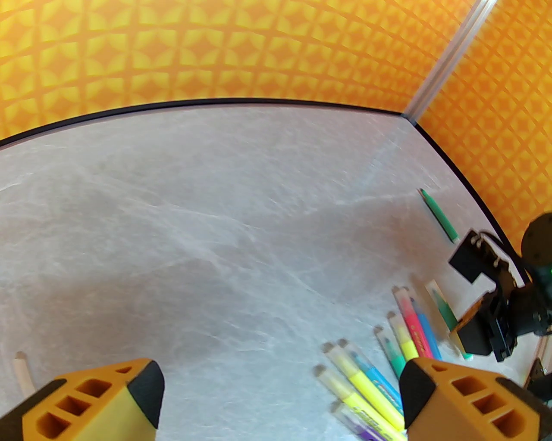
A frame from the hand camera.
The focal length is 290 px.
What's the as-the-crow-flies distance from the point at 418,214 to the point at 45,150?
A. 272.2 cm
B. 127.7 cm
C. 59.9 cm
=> C
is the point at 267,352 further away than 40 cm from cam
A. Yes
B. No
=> B
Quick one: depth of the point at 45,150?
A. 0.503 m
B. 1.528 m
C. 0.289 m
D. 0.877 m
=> C
